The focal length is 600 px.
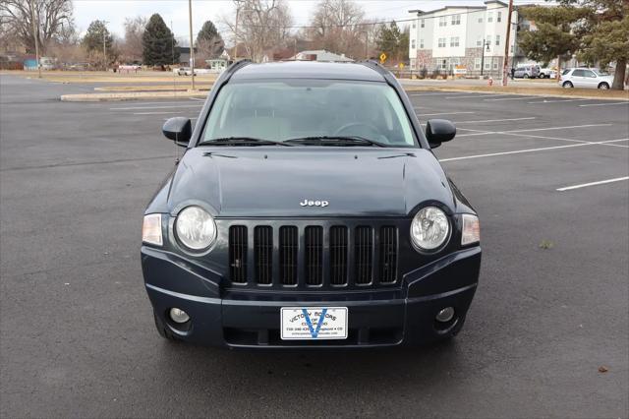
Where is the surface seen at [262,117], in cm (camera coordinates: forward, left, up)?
(432, 37, 66)

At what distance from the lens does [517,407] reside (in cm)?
313

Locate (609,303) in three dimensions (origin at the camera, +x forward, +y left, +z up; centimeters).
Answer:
(458, -225, -72)

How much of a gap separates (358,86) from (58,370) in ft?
9.56

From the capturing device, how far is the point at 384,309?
2.95 metres

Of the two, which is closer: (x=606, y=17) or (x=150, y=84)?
(x=606, y=17)

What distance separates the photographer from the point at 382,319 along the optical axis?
9.70 ft

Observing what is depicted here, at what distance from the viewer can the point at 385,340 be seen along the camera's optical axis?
3.04 metres

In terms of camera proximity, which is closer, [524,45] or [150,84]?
[524,45]

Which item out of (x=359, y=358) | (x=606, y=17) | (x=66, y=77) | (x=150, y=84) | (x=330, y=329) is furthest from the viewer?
(x=66, y=77)

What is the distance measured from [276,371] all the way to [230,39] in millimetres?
78114

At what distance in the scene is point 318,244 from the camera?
2994 millimetres

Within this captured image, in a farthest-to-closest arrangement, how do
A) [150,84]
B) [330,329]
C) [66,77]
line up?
[66,77], [150,84], [330,329]

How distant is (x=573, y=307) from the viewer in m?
4.50

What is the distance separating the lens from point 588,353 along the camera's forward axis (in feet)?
12.3

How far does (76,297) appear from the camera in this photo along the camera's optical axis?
454 centimetres

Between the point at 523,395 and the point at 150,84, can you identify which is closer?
the point at 523,395

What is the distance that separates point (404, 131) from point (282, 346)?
1993 millimetres

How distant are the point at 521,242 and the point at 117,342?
4143 millimetres

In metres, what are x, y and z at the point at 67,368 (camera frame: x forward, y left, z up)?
(3.46, 1.42, -0.91)

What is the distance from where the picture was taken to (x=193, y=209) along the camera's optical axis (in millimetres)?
3119

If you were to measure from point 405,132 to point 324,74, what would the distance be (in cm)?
94

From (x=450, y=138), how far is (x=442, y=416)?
87.1 inches
